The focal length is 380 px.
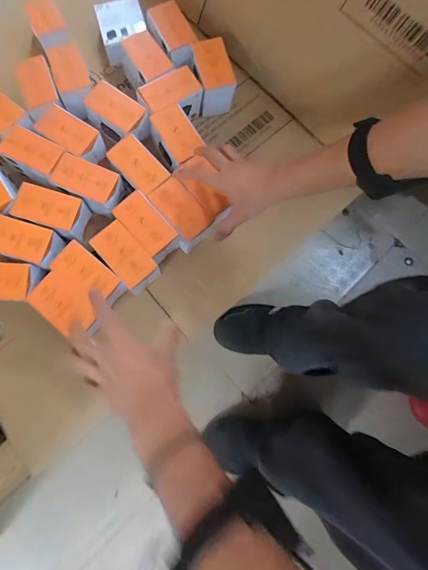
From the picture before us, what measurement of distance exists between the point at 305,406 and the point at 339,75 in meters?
0.65

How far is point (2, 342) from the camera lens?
687 mm

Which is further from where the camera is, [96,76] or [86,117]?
[96,76]

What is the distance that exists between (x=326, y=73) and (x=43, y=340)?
0.74m

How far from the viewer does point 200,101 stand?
71.6 centimetres

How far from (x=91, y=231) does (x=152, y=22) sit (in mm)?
453

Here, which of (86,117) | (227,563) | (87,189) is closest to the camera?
(227,563)

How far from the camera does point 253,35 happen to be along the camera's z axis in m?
0.74

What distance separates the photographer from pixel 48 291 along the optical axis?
0.60 m

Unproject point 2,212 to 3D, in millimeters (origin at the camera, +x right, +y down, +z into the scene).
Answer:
(-376, -128, 619)

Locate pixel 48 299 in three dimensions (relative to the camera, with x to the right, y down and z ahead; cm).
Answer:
(-27.1, 2.3, 59.5)

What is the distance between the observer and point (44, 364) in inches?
27.99

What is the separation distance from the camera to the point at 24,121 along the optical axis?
66.8 centimetres

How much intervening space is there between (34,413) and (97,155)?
498 millimetres

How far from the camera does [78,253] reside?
2.021 ft

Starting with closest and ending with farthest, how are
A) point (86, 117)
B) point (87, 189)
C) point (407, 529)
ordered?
point (407, 529), point (87, 189), point (86, 117)

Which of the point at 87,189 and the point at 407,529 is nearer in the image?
the point at 407,529

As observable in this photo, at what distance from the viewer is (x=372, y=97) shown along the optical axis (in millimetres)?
664

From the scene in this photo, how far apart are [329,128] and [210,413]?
64.0 cm

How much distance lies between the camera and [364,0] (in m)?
0.57

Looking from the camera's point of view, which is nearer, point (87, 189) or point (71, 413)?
point (87, 189)

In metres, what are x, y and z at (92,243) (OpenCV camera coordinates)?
(-0.210, -0.073, 0.623)

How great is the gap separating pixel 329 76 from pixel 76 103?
49.8cm
